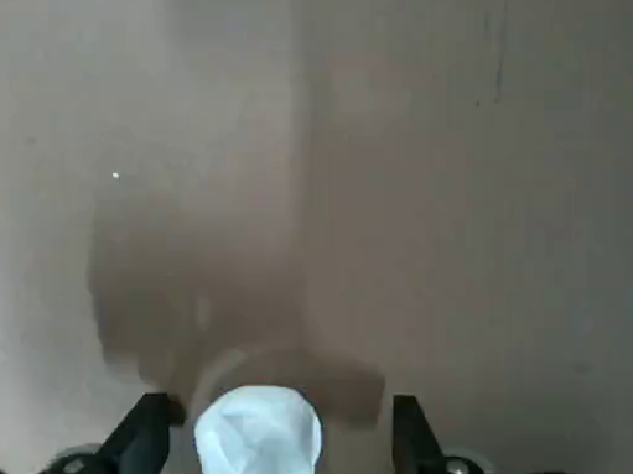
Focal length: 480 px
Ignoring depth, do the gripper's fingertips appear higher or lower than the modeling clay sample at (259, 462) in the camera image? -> Higher.
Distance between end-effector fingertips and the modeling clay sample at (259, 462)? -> 2 cm.
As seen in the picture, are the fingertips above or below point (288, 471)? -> Above.
